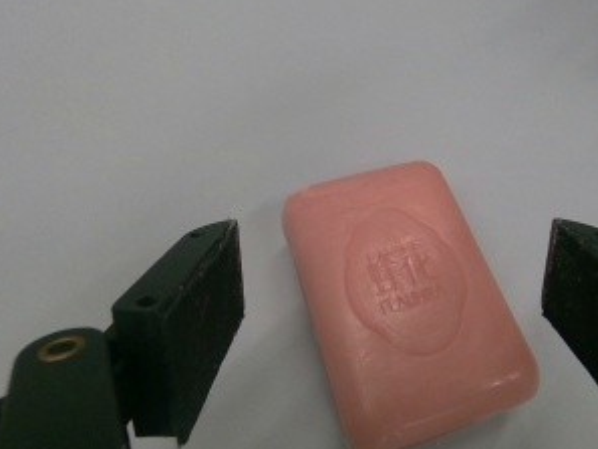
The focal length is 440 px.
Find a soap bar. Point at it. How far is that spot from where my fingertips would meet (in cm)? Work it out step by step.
Where the fingertips would meet: at (388, 246), depth: about 11.2 cm
Soap bar: at (429, 361), depth: about 10.8 cm
Ahead = object depth - fingertip depth = 10.8 - 11.2 = -0.4 cm
Right of the fingertips: about 1.0 cm
Down from the fingertips: about 2.8 cm
Straight-line distance = sqrt(ahead^2 + right^2 + down^2) = sqrt((-0.4)^2 + 1.0^2 + 2.8^2) = 3.0 cm
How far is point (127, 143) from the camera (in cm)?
16.8
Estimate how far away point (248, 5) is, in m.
0.210
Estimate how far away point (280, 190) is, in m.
0.160
